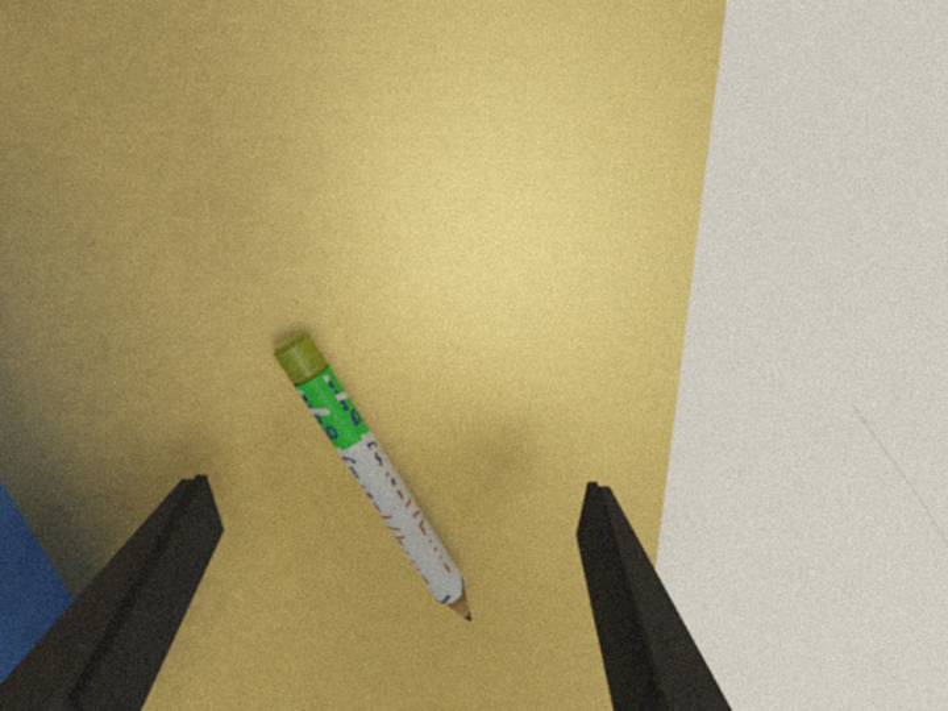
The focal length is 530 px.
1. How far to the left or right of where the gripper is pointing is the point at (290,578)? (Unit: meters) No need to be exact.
left: 0.03 m
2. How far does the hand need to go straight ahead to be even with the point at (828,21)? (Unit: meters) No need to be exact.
0.06 m
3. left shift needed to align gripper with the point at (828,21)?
no
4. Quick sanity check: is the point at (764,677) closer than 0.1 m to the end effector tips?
no
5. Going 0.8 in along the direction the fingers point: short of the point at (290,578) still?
no
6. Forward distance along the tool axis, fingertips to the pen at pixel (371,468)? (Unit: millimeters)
13 mm
